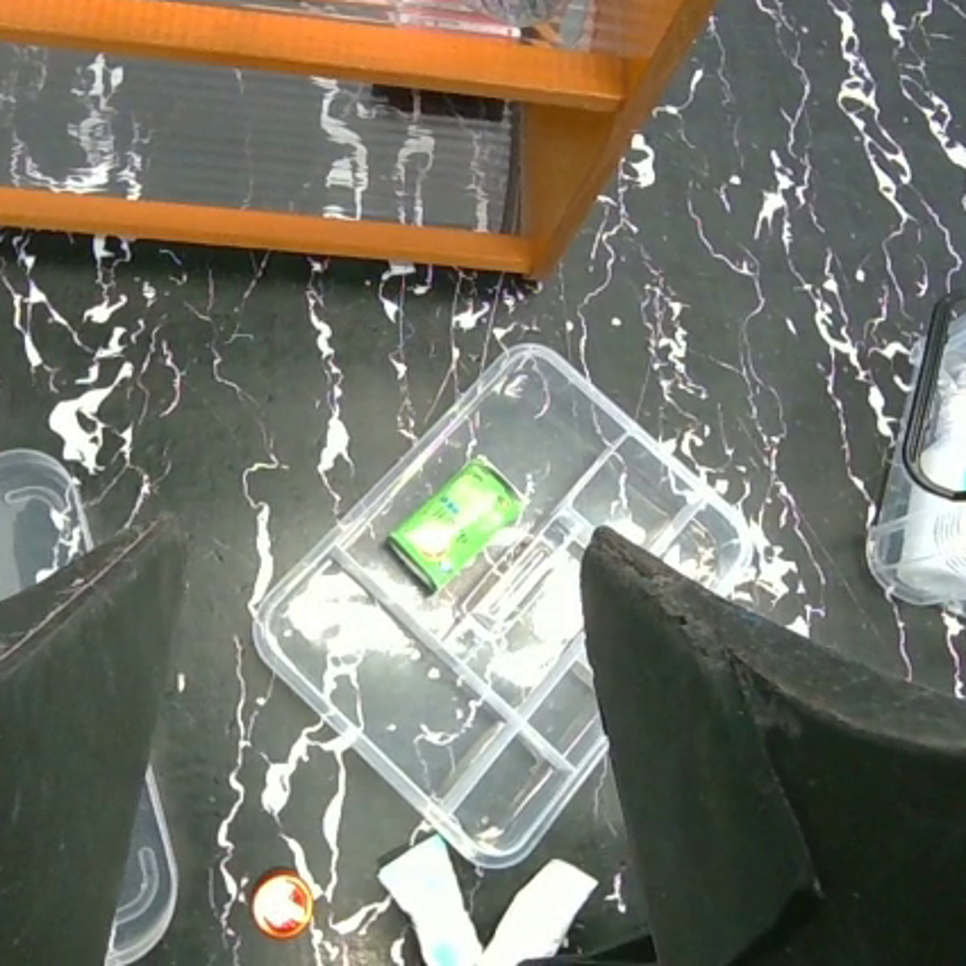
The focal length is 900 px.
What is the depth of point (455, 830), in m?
0.397
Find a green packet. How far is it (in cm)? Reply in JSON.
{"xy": [457, 517], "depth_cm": 41.8}
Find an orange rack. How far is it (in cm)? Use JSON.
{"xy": [246, 60], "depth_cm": 32.8}
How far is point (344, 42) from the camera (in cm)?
32.8
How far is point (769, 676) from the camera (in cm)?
8.1
